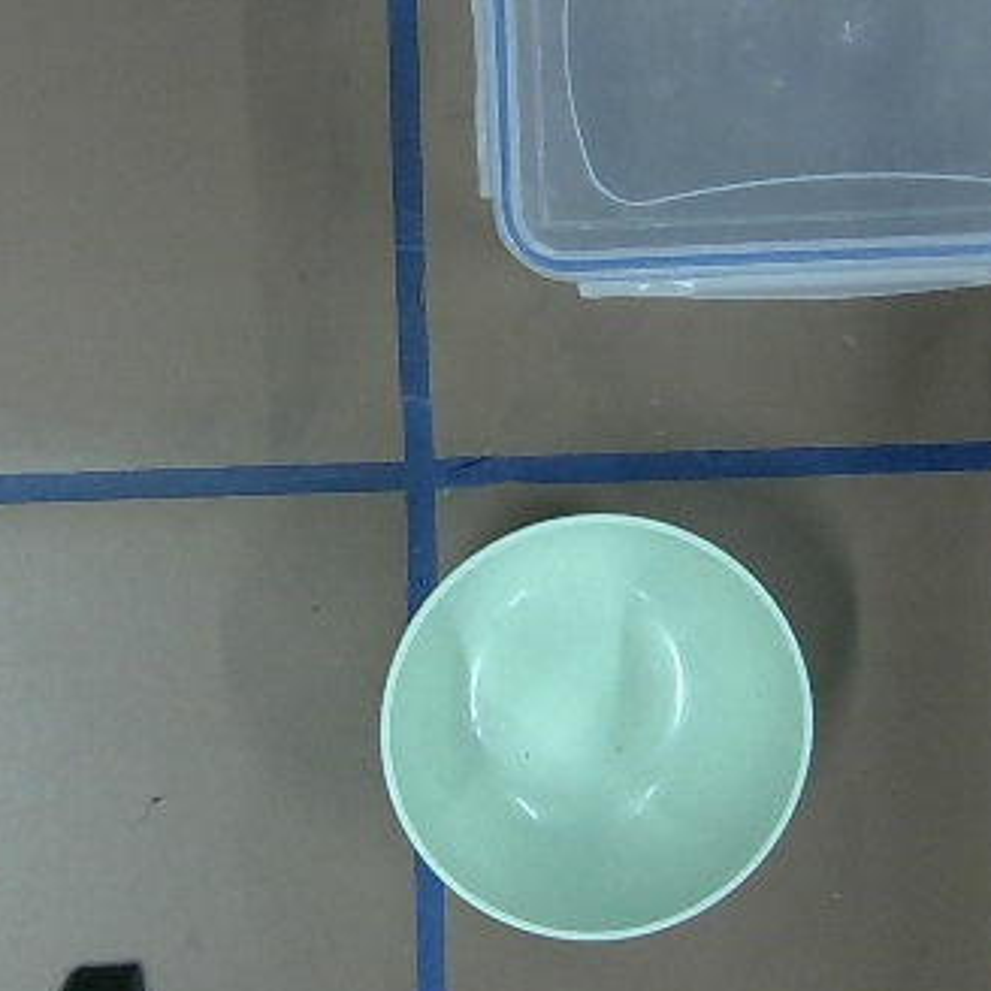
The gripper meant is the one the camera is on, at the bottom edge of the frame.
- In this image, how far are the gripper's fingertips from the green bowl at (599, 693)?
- The fingertips are 32.1 centimetres from the green bowl at (599, 693).
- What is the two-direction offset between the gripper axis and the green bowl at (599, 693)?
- To center the green bowl at (599, 693) on the tool axis, the gripper moves 3.4 centimetres to the right and 5.0 centimetres down.
